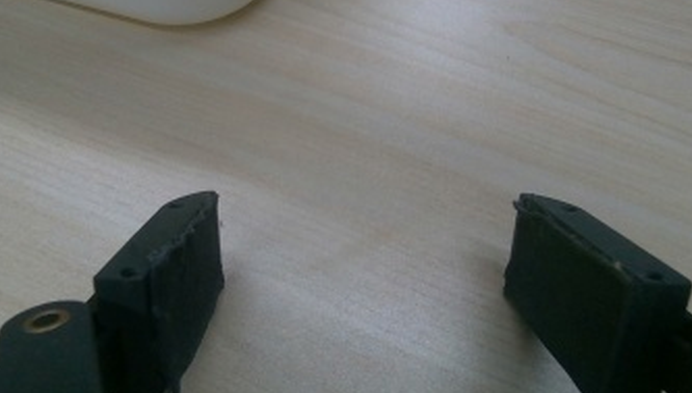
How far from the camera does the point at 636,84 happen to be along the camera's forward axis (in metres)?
0.143

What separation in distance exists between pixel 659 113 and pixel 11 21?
0.209 metres

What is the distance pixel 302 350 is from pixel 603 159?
0.098 m

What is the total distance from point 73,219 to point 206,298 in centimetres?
5.3

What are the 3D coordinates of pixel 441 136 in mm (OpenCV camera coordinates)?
(27, -17, 130)

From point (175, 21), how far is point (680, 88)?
0.158 m

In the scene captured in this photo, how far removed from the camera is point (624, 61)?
0.147 metres

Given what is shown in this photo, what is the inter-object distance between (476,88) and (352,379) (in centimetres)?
9.2

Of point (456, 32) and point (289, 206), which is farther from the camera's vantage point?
point (456, 32)

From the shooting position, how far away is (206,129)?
12.8 cm

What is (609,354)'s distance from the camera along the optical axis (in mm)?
66

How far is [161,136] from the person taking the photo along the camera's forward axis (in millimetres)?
126

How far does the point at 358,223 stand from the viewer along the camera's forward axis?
0.116 metres

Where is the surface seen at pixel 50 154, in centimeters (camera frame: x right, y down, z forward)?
(-8.3, -1.2, 12.2)

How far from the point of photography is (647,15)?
158 millimetres

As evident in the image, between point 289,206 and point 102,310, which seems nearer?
point 102,310

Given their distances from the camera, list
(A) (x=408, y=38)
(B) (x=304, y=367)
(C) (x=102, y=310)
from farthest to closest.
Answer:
(A) (x=408, y=38), (B) (x=304, y=367), (C) (x=102, y=310)

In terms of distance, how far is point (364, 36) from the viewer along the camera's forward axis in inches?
5.80

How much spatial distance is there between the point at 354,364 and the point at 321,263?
25 millimetres

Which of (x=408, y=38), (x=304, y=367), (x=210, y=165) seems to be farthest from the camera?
(x=408, y=38)

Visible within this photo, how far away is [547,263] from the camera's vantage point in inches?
3.12

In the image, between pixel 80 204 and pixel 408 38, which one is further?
pixel 408 38

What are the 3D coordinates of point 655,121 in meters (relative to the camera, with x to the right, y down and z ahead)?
(0.091, -0.022, 0.136)
